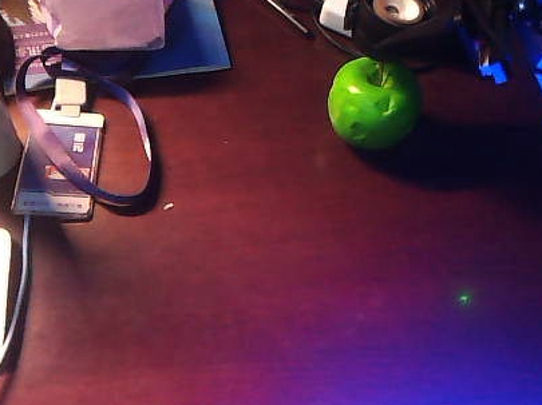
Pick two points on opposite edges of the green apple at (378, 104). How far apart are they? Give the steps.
Actual span: about 7.8 cm
Endpoints: (328, 96), (419, 112)
Apparent span = sqrt((419 - 328)^2 + (112 - 96)^2) = 92 px
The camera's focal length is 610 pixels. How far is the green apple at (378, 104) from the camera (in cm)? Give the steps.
Depth = focal length * actual span / apparent span = 610 * 7.8 / 92 = 51.7 cm
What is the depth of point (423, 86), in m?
0.609
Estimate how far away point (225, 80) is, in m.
0.590
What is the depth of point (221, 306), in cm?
46.5
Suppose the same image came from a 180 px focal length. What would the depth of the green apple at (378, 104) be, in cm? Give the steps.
Depth = focal length * actual span / apparent span = 180 * 7.8 / 92 = 15.3 cm
